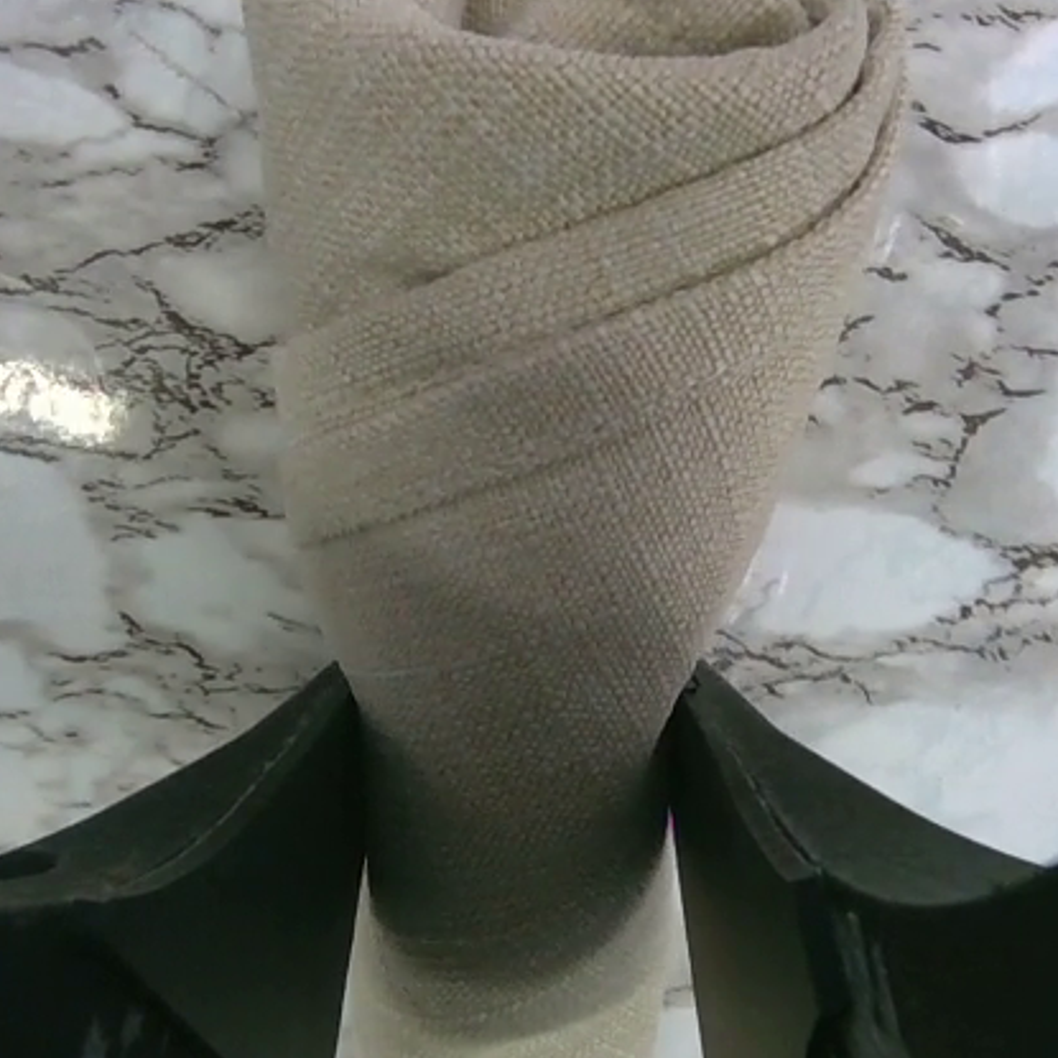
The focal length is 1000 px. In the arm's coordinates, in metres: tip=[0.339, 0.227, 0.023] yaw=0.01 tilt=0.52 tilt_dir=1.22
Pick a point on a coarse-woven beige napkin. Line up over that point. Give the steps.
Coarse-woven beige napkin: at (579, 156)
Where the gripper would land: (519, 675)
Offset right in the picture: about 0.002 m
Offset up in the picture: about 0.073 m
Picture right, in the arm's axes = (cos(yaw), sin(yaw)) = (cos(0.01), sin(0.01)) = (1.000, 0.010)
Picture up, in the arm's axes = (-sin(yaw), cos(yaw)) = (-0.010, 1.000)
Move = offset right * picture right + offset up * picture up = 0.002 * (1.000, 0.010) + 0.073 * (-0.010, 1.000) = (0.001, 0.073) m
Goal = tip + move = (0.339, 0.227) + (0.001, 0.073) = (0.340, 0.300) m
Length of the move = sqrt(0.001^2 + 0.073^2) = 0.073 m
Lined up before moving (within 0.02 m)? 0.073 >= 0.02, so no
